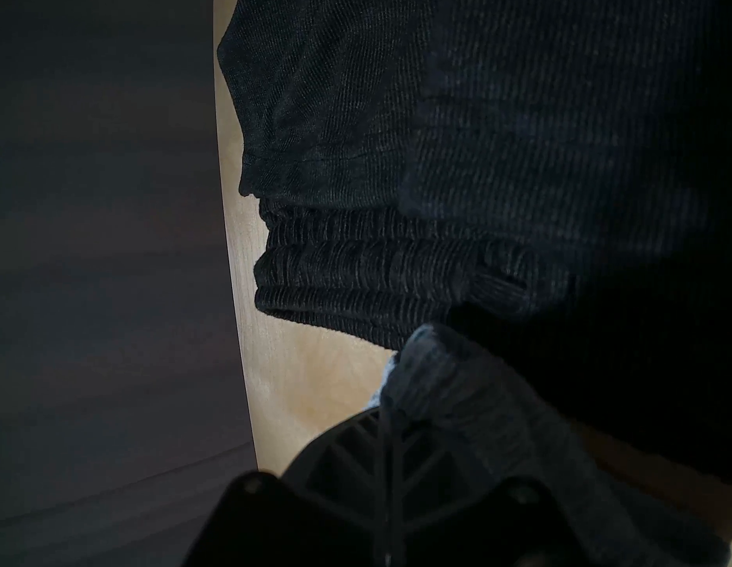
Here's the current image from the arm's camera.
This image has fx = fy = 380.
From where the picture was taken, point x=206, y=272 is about 814 mm away.
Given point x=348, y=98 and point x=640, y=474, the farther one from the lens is point x=348, y=98.
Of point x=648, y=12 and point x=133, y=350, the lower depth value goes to point x=648, y=12.
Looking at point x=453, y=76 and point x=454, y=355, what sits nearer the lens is point x=453, y=76.
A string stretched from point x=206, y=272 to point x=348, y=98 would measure 758 mm.
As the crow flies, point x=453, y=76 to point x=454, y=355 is 65 mm.
